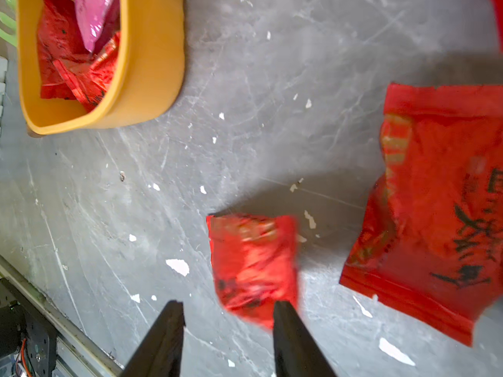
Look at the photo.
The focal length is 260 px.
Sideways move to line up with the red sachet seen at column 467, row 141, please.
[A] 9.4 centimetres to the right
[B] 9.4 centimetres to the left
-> A
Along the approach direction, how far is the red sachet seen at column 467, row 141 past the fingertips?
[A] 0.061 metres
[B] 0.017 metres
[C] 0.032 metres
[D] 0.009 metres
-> C
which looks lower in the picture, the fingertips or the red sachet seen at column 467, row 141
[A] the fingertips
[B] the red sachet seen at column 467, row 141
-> A
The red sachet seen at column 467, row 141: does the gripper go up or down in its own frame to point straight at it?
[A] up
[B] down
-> A
